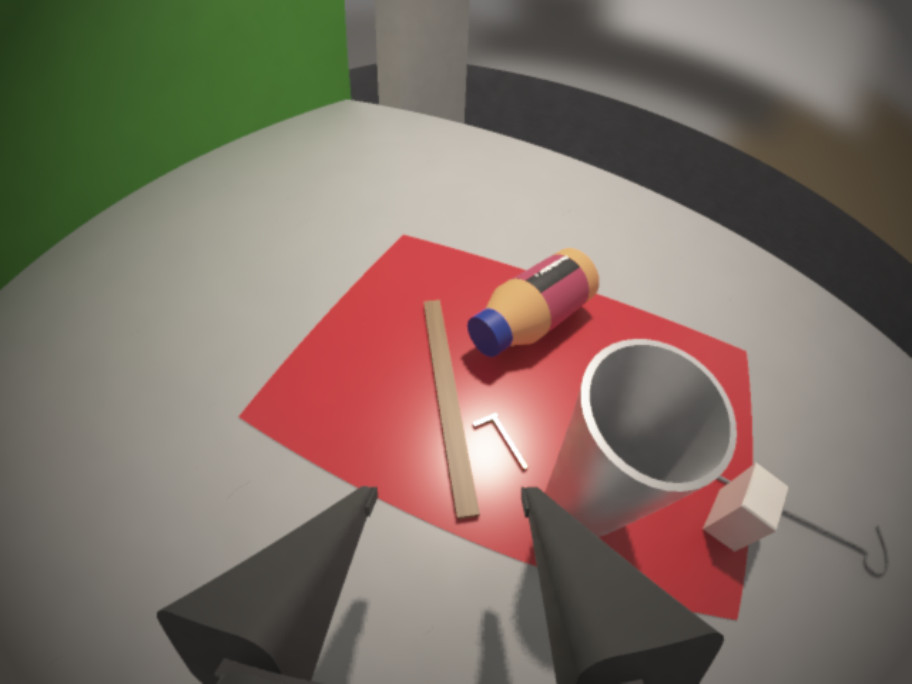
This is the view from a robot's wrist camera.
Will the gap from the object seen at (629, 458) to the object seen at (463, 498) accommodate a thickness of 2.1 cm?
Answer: Yep
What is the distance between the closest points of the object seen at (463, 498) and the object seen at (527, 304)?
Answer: 1.7 cm
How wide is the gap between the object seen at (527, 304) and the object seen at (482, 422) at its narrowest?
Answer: 3.8 cm
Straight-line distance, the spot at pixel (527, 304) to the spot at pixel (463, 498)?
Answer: 12.7 cm
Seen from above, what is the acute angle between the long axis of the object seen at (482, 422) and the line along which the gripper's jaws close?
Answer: 63°
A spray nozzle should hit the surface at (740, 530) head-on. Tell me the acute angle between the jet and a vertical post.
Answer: 90°
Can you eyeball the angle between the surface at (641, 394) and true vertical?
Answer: 6°
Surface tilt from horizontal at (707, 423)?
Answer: 85°
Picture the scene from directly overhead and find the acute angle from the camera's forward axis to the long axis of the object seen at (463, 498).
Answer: 11°
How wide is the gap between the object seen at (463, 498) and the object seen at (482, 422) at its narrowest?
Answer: 0.6 cm
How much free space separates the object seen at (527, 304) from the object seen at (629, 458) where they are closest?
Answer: 7.9 cm
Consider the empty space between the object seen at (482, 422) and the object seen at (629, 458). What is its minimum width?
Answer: 1.5 cm
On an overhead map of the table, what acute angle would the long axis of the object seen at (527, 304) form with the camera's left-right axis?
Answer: 42°
